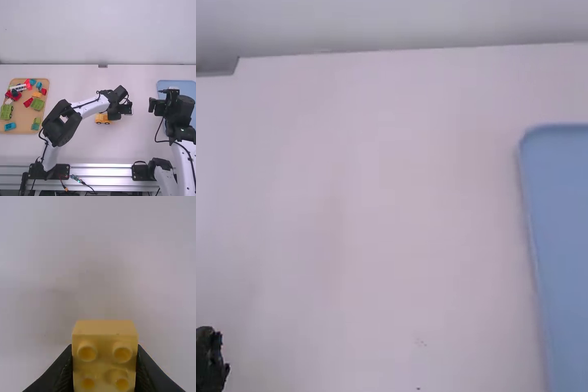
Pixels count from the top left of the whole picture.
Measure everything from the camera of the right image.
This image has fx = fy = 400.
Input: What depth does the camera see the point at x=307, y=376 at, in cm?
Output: Looks like 30.2 cm.
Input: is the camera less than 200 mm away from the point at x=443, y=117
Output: no
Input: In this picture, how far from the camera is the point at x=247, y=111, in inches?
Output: Somewhere near 18.0 in.
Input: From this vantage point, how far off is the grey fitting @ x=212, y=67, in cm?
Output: The grey fitting @ x=212, y=67 sits about 51.5 cm away.
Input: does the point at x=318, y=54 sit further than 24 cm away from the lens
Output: yes
